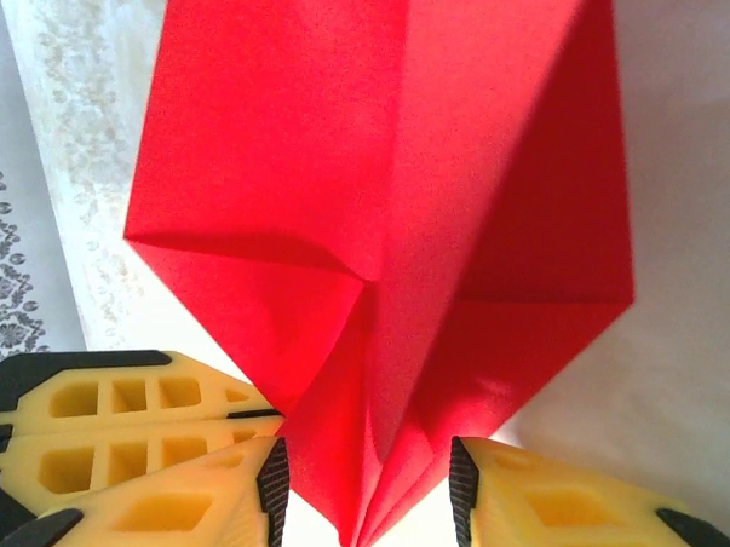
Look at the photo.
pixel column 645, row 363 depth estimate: 0.073 m
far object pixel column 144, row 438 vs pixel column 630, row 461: pixel column 144, row 438
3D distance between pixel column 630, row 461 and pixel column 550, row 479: 0.019 m
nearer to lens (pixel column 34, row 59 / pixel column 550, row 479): pixel column 550, row 479
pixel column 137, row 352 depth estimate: 0.131 m
